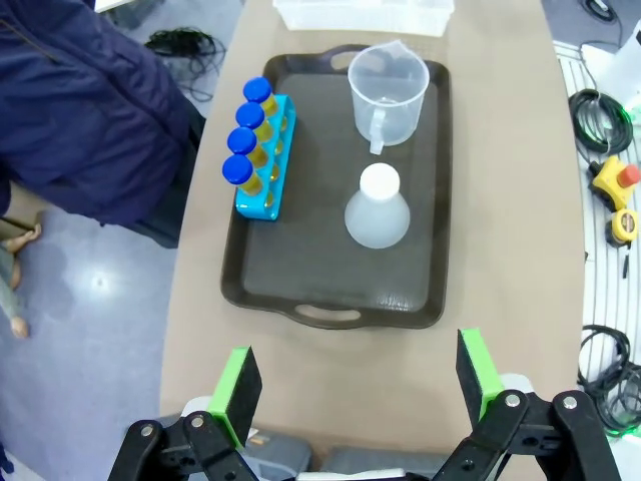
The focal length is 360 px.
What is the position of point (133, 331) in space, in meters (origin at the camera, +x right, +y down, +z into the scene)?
(-0.868, 0.389, 1.483)

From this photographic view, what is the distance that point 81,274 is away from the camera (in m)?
1.591

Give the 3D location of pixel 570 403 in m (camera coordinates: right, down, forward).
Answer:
(0.070, 0.045, 0.080)

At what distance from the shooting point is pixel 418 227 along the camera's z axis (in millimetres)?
470

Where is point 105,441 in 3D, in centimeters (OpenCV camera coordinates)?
(-108.1, 97.0, 139.5)

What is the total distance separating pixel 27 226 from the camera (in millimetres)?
1674

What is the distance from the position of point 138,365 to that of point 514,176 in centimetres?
161.1

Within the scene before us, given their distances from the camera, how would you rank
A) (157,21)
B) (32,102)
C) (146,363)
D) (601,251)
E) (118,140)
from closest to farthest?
(32,102)
(118,140)
(601,251)
(146,363)
(157,21)

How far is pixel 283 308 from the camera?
45.3cm

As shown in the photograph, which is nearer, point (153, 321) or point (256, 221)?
point (256, 221)

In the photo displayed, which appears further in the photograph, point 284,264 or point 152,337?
point 152,337

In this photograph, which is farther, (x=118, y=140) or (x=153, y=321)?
(x=153, y=321)

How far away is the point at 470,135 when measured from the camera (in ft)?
1.604

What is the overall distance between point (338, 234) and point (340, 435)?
26.8 cm

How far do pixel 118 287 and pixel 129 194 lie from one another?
46.33 inches

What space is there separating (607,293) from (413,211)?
44.4cm

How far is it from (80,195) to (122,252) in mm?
1197

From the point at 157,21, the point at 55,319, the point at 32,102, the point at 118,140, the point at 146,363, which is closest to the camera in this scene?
the point at 32,102

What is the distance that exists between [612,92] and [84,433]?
2446 mm

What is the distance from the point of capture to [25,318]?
5.260ft

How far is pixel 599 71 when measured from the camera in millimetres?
596

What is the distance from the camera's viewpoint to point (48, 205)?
171.3 centimetres

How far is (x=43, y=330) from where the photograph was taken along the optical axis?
5.146 feet
